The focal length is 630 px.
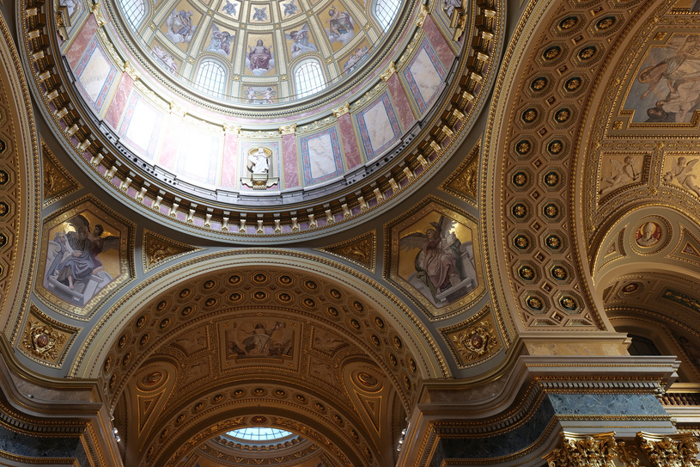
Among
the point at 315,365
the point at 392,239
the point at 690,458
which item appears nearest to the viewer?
the point at 690,458

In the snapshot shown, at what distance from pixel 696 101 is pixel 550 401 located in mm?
7407

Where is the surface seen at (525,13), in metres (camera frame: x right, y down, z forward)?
(3.39, -4.41, 13.01)

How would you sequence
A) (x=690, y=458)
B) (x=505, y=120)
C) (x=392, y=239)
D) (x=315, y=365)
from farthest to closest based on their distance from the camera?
1. (x=315, y=365)
2. (x=392, y=239)
3. (x=505, y=120)
4. (x=690, y=458)

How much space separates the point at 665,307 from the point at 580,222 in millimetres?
4088

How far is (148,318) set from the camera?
15932 mm

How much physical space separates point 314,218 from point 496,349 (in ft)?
19.1

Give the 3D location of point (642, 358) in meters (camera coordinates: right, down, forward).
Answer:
(5.67, 2.44, 13.43)

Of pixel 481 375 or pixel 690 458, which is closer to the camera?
pixel 690 458

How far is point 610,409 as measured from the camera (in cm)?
1283

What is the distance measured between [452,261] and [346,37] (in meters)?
10.1

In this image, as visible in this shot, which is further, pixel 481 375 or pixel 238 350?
pixel 238 350

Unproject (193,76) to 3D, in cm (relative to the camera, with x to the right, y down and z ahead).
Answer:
(-563, -561, 2156)

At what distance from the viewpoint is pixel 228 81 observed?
72.7 ft

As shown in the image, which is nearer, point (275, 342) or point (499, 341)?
point (499, 341)

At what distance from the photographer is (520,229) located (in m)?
15.2

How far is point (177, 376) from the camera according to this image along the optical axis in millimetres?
19085

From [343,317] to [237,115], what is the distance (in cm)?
797

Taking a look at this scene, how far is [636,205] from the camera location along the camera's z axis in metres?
15.7

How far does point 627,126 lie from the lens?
15.1 m

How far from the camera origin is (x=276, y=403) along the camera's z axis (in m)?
21.5

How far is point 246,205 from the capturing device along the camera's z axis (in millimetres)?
17424

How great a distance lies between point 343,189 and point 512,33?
608 cm
